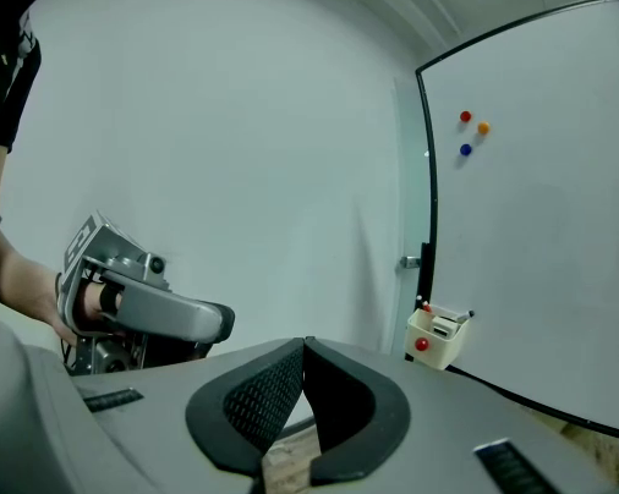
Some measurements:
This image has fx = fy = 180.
pixel [463, 185] observed depth (centimetres):
35.9
pixel [404, 302] depth estimate (centimetres):
109.3
pixel [346, 164] camera depth (centimetres):
86.9
